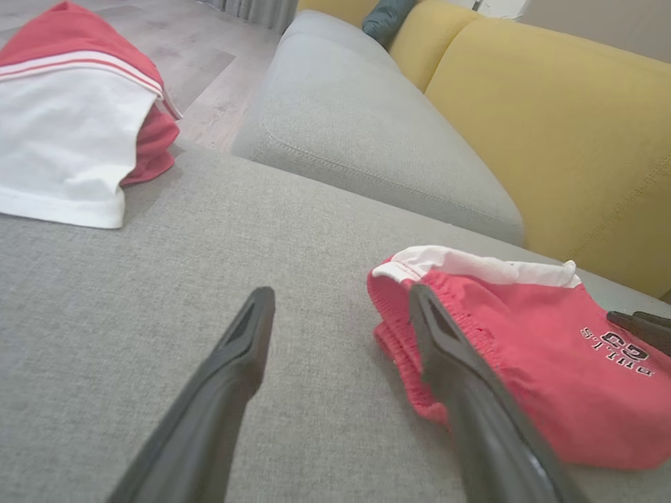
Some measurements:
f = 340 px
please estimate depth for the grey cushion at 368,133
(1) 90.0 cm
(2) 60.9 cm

2

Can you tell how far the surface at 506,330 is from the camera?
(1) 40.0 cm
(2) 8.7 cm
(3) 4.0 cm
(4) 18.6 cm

4

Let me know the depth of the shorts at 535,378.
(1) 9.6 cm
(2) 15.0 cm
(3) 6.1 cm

2

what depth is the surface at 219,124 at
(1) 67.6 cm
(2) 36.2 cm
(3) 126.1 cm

3

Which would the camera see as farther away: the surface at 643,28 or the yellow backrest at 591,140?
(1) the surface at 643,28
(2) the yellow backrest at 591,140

1

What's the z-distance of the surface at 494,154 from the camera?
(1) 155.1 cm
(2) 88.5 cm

2

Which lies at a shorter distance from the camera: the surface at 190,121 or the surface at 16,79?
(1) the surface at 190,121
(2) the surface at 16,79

2

